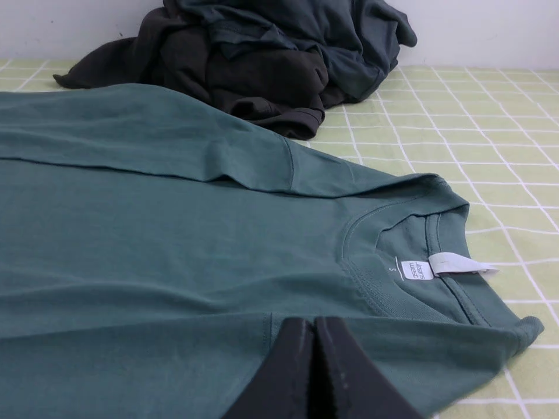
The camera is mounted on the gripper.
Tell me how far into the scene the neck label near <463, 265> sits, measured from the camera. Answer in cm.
37.1 cm.

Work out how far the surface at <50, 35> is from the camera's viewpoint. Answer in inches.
29.2 in, roughly.

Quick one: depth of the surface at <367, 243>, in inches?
About 15.5 in from the camera.

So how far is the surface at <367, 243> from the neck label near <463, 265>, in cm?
roughly 7.0 cm

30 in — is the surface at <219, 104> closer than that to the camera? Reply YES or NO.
YES.

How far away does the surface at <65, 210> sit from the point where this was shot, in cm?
Approximately 41.5 cm.

